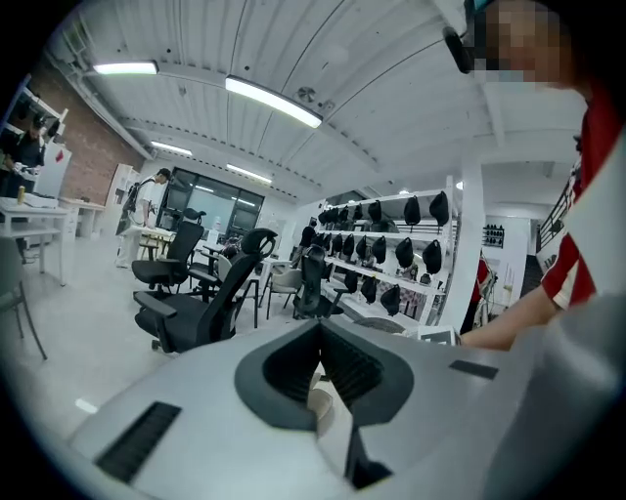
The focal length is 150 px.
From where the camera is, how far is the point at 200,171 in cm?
354.8

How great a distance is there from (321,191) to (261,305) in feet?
10.623

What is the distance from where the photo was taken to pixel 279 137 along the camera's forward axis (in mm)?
2287

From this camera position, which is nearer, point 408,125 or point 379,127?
point 408,125

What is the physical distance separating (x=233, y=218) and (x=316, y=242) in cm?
327.2

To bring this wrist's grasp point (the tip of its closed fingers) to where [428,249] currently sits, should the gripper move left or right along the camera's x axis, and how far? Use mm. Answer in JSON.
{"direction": "right", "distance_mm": 854}

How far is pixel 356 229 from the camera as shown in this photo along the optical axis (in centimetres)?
205.2

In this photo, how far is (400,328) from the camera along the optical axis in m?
1.021

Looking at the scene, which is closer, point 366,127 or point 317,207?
point 366,127

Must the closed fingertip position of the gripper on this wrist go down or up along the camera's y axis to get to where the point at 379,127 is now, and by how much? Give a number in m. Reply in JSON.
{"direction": "up", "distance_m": 1.679}

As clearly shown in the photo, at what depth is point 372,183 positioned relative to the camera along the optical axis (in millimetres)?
2980

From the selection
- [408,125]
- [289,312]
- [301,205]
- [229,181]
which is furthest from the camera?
[301,205]

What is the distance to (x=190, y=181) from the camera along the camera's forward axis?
348.9 centimetres

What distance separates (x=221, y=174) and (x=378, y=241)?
4829mm

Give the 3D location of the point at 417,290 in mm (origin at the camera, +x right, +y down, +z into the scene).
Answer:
(814, 347, 1032)

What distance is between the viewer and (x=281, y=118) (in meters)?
1.828

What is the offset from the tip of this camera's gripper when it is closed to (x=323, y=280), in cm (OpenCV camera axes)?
(9.4, 41.4, 192.9)

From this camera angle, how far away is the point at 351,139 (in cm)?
196.2

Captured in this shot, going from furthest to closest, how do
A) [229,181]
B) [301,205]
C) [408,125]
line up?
1. [301,205]
2. [229,181]
3. [408,125]

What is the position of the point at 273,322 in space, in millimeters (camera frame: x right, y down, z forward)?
(-576, 1021, 1832)

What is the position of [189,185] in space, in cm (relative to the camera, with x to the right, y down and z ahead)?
(-386.6, -191.6, 349.4)

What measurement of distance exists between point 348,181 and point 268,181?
205.9 cm

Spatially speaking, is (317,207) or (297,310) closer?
(297,310)

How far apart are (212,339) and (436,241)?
164.4cm

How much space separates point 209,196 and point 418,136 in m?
5.184

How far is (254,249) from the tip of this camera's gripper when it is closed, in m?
0.727

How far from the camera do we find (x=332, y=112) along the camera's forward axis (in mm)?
1554
